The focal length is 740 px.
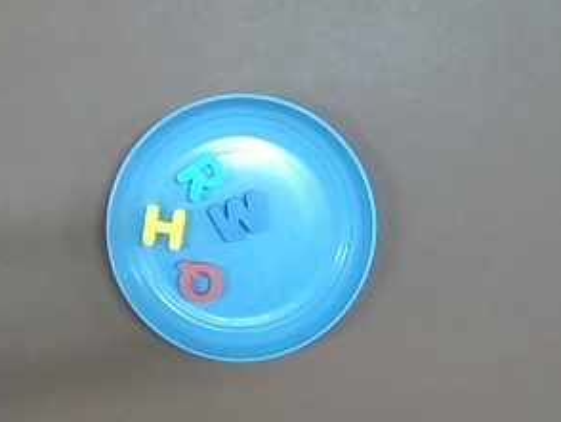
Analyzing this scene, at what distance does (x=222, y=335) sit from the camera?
0.558m

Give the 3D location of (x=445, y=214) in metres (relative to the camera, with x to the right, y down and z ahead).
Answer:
(0.125, 0.004, 0.576)

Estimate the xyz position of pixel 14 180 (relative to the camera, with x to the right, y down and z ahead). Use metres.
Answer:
(-0.199, -0.023, 0.546)

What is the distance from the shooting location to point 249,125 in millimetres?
546

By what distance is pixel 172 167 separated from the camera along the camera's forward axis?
0.548m

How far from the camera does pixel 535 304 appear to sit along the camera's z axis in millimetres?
590

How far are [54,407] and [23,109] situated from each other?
233mm

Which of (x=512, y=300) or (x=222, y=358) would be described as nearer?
(x=222, y=358)

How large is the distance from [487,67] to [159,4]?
0.242 metres

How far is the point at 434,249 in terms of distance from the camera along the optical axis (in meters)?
0.578

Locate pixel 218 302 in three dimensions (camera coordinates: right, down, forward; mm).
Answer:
(-48, 71, 562)

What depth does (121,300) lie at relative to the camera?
56.3cm

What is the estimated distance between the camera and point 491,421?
599 millimetres

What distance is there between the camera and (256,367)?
0.578m

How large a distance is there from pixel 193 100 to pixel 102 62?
0.071m

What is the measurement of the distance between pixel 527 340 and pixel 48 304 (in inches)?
14.93

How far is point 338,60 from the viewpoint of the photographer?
0.557m

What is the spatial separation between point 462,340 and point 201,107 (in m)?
0.273

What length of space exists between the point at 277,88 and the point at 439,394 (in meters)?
0.273
